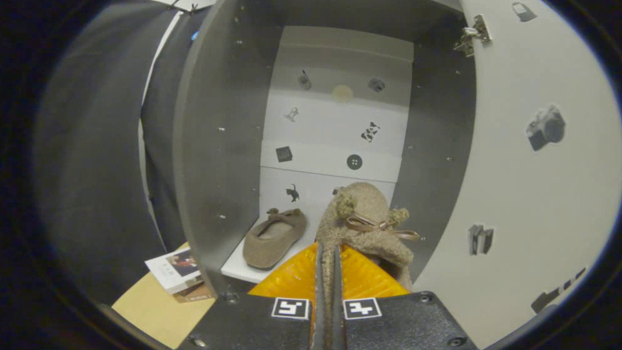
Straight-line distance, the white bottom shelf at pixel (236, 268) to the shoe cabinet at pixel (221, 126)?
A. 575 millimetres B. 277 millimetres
B. 277 millimetres
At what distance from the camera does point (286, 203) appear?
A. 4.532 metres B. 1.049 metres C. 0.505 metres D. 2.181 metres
C. 0.505 metres
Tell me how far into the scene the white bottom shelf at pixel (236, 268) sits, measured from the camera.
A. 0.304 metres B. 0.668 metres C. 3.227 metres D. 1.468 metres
A. 0.304 metres
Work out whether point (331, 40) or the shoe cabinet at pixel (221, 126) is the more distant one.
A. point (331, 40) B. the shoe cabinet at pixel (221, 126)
A. point (331, 40)
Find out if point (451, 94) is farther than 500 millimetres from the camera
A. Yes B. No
B. No
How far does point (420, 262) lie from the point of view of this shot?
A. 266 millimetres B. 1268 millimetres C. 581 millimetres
A. 266 millimetres
